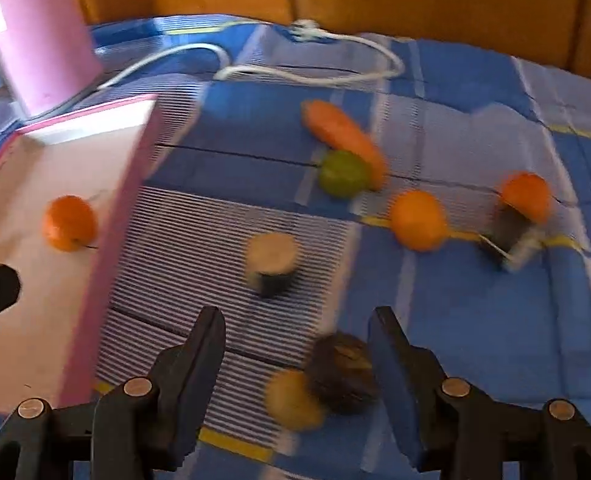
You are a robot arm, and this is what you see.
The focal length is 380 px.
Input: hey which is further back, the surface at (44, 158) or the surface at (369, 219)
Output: the surface at (44, 158)
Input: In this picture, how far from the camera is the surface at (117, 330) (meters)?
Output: 0.197 metres
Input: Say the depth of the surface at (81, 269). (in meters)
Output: 0.225 metres
